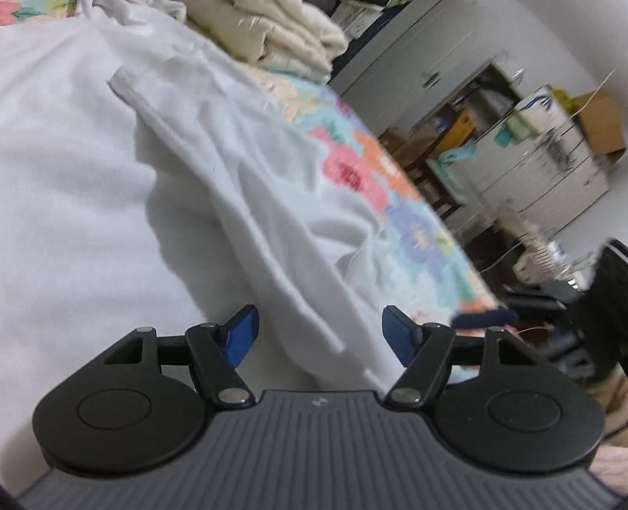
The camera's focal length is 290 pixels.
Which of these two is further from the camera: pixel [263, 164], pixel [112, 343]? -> Pixel [263, 164]
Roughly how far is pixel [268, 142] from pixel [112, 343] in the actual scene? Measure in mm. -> ~210 millimeters
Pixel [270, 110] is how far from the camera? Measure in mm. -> ~307 millimeters
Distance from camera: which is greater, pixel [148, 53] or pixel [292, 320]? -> Pixel [148, 53]
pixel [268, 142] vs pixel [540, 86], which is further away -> Pixel [540, 86]
